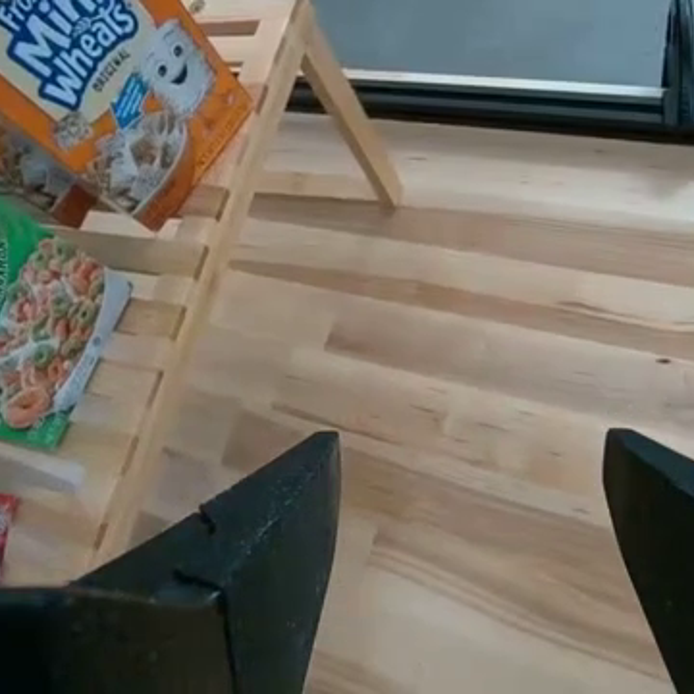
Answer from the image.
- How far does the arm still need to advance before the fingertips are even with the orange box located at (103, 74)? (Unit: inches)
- I'd say 5.4 in.
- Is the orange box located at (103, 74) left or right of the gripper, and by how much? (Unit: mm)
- 120 mm left.
